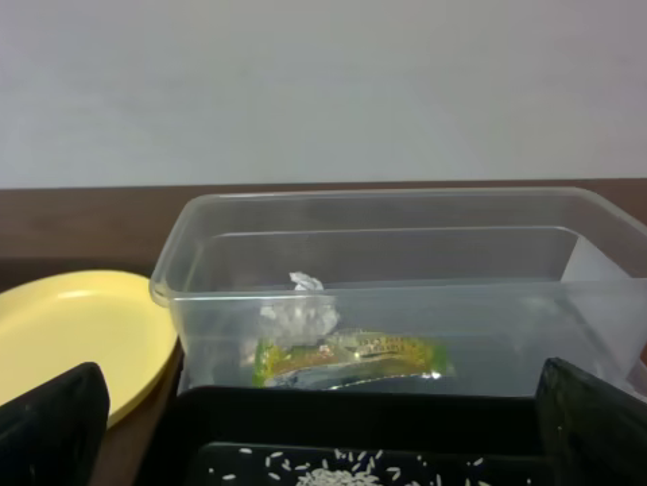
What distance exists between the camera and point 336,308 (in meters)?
0.253

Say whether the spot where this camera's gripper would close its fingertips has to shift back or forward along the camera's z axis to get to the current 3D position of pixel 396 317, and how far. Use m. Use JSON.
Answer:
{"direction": "forward", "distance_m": 0.166}

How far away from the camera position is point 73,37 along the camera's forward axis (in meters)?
0.516

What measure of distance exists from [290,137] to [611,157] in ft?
1.485

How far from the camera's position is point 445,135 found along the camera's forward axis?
598mm

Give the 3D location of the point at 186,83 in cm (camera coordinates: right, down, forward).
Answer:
(-17.4, -20.3, 54.9)

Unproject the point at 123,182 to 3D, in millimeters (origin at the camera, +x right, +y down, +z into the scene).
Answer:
(-287, -86, 617)

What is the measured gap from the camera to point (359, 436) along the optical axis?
0.261 metres

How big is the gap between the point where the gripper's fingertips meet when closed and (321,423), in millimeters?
179

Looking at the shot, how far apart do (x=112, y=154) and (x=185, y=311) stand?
1.428 feet

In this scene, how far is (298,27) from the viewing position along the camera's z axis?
52.2 cm

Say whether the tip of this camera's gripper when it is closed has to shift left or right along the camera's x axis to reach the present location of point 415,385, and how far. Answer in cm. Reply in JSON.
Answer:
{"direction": "right", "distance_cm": 6.2}

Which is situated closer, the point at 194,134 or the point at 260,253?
the point at 260,253

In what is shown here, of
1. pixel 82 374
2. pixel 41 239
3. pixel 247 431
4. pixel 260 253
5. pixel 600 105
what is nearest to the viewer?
pixel 82 374

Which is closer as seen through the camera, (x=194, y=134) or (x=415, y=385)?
(x=415, y=385)

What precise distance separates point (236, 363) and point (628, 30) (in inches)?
23.65

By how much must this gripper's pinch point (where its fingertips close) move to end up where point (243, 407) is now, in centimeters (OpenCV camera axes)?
(-4.5, 6.3, 16.3)

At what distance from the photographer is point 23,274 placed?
41.7cm

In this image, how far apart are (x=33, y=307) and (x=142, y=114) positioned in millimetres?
301

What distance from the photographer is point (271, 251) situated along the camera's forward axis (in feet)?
1.166

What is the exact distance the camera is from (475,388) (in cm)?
28.6

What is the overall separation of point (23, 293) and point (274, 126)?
1.152ft

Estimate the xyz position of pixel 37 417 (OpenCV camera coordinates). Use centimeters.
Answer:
(-4.7, 2.8, 6.9)

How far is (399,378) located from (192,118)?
444mm

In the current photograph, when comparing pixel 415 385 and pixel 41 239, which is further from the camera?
pixel 41 239

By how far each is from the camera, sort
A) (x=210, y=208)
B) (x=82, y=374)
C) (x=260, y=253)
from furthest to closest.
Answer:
1. (x=260, y=253)
2. (x=210, y=208)
3. (x=82, y=374)

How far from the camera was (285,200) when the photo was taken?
0.336 meters
